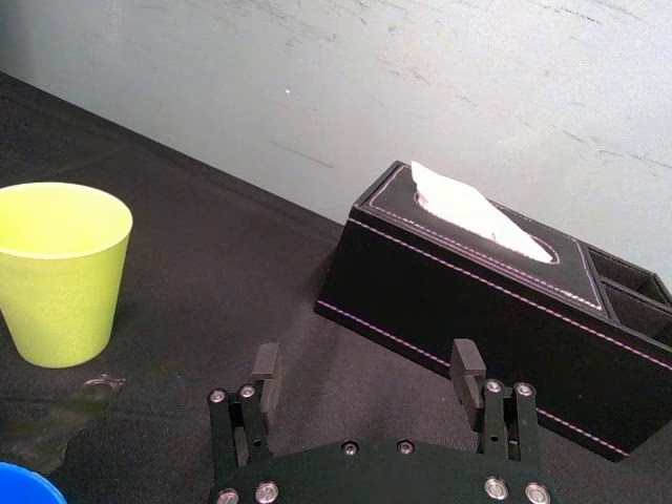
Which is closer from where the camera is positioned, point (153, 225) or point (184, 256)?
point (184, 256)

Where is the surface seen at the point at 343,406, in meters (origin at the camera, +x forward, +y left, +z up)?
(0.253, -0.002, -0.091)

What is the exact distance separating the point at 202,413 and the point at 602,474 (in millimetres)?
259

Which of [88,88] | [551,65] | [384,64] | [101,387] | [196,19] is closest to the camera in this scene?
[101,387]

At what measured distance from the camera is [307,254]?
0.377 m

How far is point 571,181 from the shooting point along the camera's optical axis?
1.901 feet

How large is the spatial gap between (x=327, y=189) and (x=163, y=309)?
47.4cm

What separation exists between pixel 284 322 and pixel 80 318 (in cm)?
13.2

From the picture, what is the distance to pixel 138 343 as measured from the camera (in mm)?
243

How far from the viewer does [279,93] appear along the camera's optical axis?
667 millimetres

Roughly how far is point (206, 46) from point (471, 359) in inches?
27.36

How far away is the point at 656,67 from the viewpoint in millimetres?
494

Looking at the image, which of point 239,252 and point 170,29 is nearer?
point 239,252

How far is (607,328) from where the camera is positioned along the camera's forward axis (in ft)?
0.789

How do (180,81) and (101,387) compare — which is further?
(180,81)

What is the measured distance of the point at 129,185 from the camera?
379 millimetres

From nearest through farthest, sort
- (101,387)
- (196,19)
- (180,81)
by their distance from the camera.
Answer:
(101,387), (196,19), (180,81)

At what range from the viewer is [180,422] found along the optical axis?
0.213 metres

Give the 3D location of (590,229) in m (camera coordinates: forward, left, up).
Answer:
(0.598, -0.365, 0.042)

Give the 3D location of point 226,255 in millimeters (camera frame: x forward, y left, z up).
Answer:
(339, 93, 2)

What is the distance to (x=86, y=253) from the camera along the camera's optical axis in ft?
0.578

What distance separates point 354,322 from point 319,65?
471 millimetres

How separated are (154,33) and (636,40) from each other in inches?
27.91
